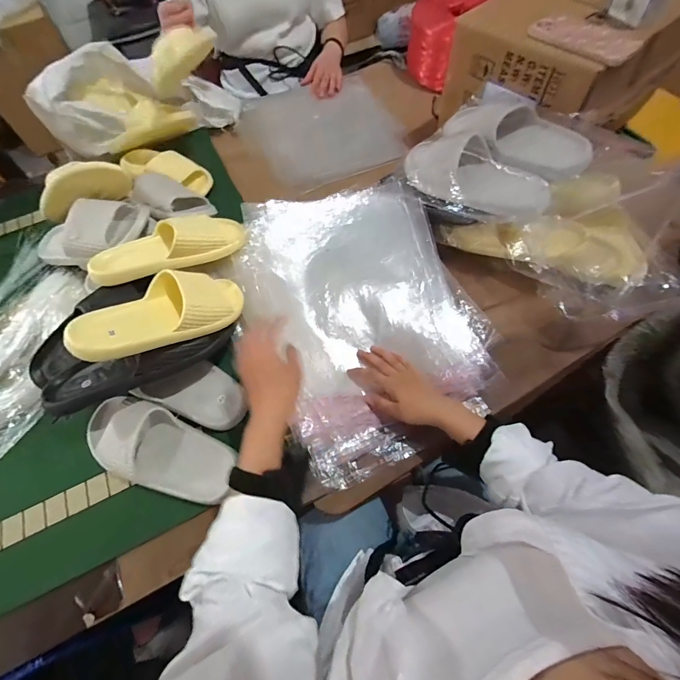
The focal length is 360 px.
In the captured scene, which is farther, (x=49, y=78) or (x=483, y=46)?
(x=49, y=78)

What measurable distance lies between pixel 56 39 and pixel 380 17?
4.707 feet

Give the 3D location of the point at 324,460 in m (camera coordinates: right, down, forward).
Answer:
(-0.023, 0.176, 0.522)

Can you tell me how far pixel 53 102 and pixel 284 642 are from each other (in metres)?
1.05

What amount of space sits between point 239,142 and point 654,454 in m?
1.12

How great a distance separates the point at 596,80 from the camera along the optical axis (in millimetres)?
542

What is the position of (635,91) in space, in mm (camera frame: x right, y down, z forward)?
(541, -454, 656)

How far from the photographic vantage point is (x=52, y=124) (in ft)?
2.65

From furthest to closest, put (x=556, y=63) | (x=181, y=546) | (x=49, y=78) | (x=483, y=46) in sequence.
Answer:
(x=49, y=78) > (x=483, y=46) > (x=556, y=63) > (x=181, y=546)

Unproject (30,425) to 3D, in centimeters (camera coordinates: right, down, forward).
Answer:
(-50.7, 13.9, 58.7)

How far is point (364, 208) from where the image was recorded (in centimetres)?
65.9

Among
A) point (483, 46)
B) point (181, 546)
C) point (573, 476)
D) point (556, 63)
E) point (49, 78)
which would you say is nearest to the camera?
point (573, 476)

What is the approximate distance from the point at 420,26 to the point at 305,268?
0.71m

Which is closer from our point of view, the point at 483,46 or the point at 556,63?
the point at 556,63

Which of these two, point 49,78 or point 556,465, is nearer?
point 556,465

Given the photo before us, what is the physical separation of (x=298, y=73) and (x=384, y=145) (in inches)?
16.69

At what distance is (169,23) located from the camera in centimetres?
69.7

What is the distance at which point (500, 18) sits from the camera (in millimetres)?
578

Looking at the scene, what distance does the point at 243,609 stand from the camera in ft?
1.04

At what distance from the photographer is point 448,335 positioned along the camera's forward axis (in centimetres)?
56.1

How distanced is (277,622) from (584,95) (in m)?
0.81

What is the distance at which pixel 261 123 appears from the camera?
0.96 metres

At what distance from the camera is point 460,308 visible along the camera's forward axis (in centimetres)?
57.2
